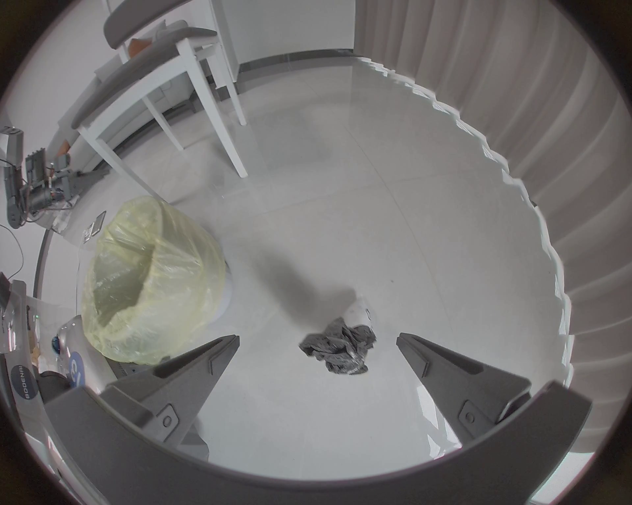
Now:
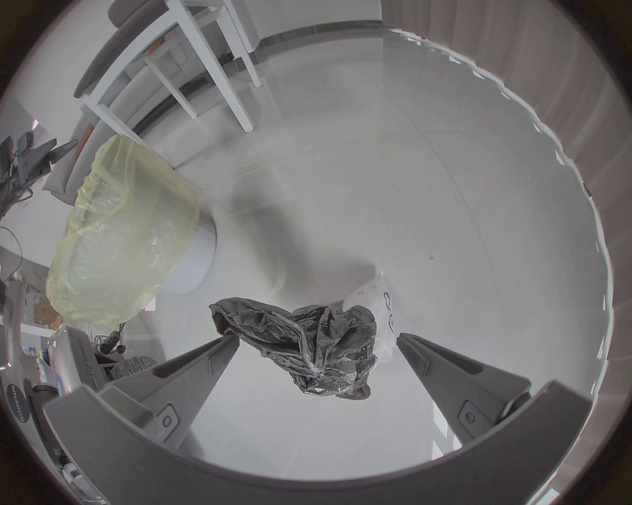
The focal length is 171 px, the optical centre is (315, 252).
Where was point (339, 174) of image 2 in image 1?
[325, 223]
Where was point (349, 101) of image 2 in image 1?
[327, 152]
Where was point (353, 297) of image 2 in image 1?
[347, 315]
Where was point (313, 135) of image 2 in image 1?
[301, 186]
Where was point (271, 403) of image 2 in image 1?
[294, 398]
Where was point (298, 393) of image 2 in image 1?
[314, 385]
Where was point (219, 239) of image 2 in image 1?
[234, 278]
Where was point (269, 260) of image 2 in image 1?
[280, 292]
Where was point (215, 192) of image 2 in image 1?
[221, 234]
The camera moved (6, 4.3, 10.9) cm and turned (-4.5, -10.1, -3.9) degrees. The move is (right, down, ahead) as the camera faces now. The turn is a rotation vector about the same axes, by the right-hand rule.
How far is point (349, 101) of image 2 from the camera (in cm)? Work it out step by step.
Same point in image 1: (327, 152)
Lens distortion: too large to triangulate
Estimated depth ≈ 36.3 cm
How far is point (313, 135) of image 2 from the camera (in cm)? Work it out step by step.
Same point in image 1: (301, 186)
Lens distortion: too large to triangulate
Estimated depth ≈ 34.2 cm
